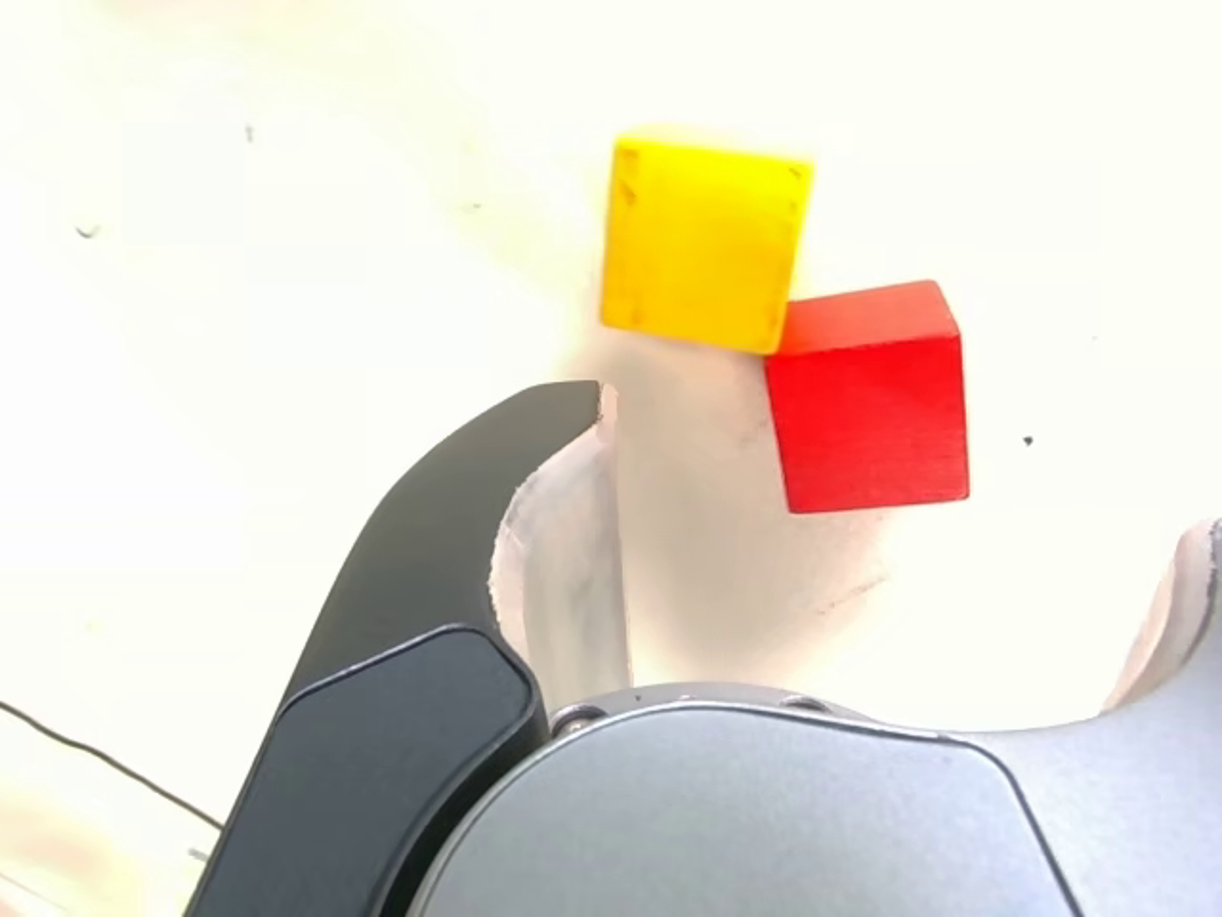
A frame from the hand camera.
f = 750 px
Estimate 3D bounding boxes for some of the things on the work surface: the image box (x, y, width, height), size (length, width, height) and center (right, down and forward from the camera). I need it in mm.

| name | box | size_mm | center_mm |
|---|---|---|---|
| red cube | [766, 281, 204, 231] | [42, 39, 40] | [60, -17, 180] |

